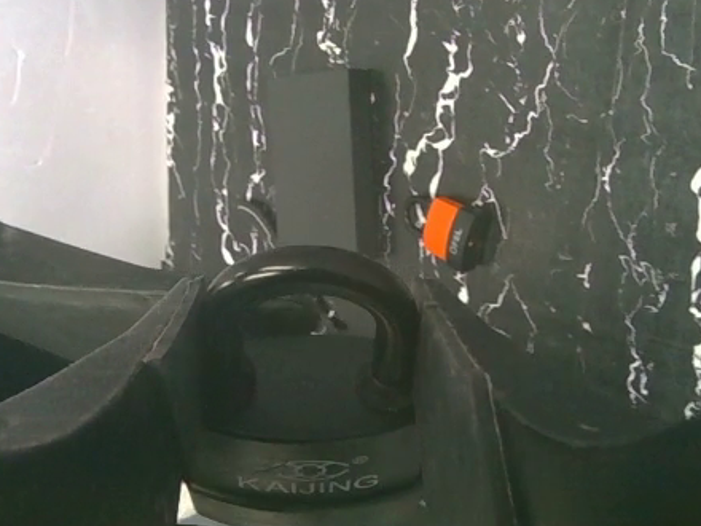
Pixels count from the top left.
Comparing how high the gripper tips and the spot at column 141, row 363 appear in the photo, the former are higher.
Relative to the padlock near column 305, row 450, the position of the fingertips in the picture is higher.
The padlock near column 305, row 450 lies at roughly 5.4 inches from the camera.
